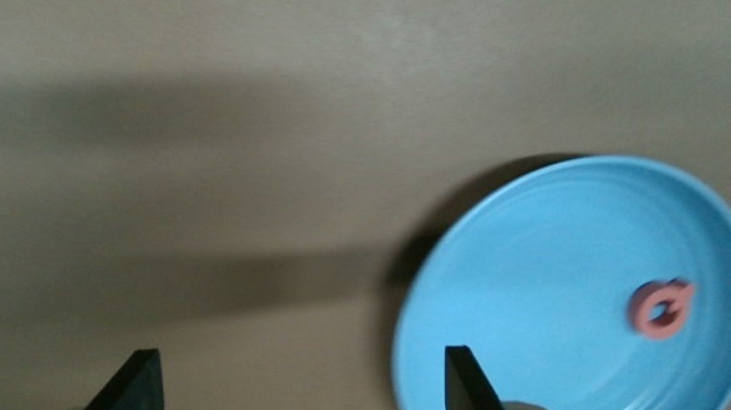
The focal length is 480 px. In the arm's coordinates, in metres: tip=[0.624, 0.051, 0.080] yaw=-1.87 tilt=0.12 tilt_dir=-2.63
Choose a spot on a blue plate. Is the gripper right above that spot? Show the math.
Blue plate: pixel (571, 300)
Where the gripper would land: (297, 262)
Offset right in the picture ~ 0.151 m
Offset up in the picture ~ -0.031 m
Picture right, in the arm's axes = (cos(yaw), sin(yaw)) = (cos(-1.87), sin(-1.87)) = (-0.295, -0.956)
Picture up, in the arm's axes = (-sin(yaw), cos(yaw)) = (0.956, -0.295)
Move = offset right * picture right + offset up * picture up = 0.151 * (-0.295, -0.956) + (-0.031) * (0.956, -0.295) = (-0.074, -0.135) m
Target = tip + move = (0.624, 0.051) + (-0.074, -0.135) = (0.550, -0.084) m
Length of the move = sqrt((-0.074)**2 + (-0.135)**2) = 0.154 m
Lined up (within 0.02 m)? 0.154 >= 0.02, so no
